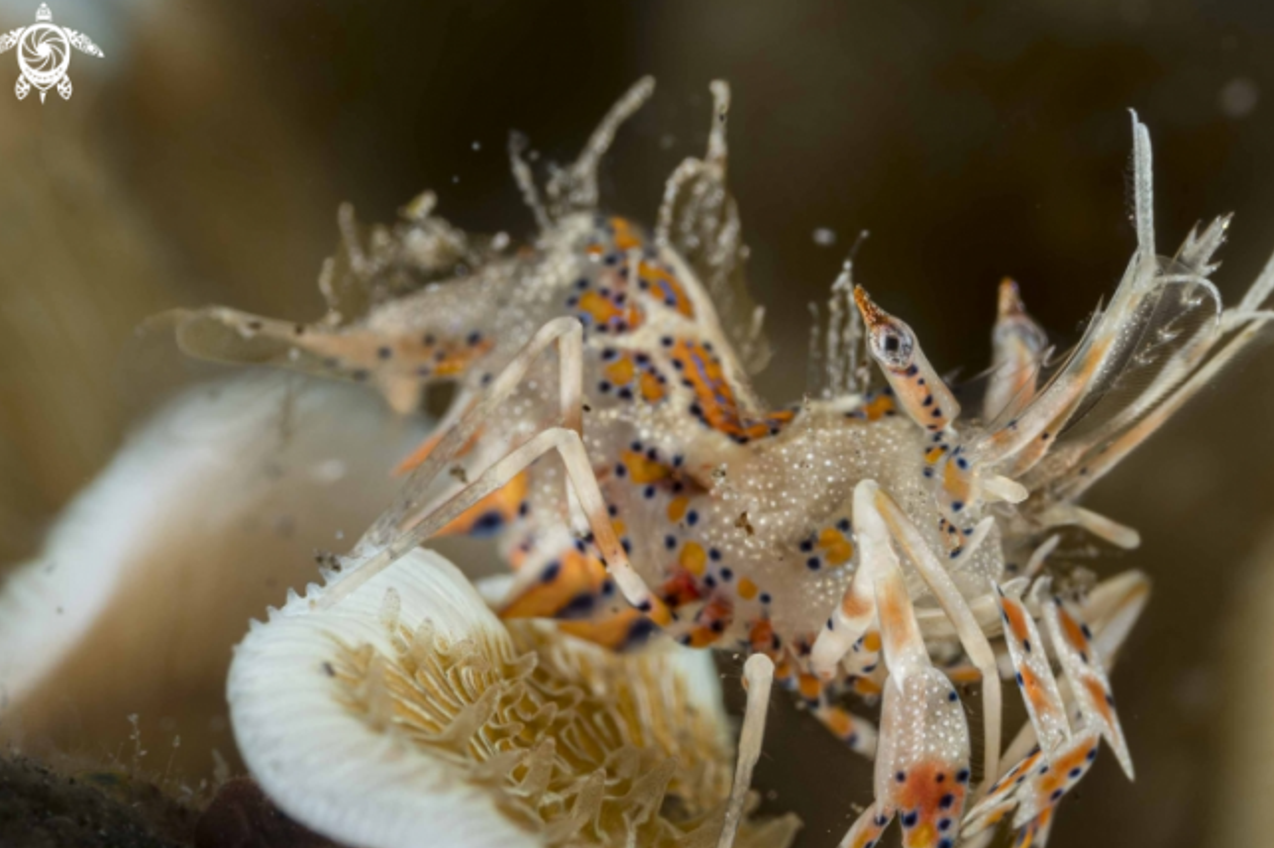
Please tell me the depth of the tiger shrimp as seen from the camera. [centimetres] Digits only. Answer: 2.2
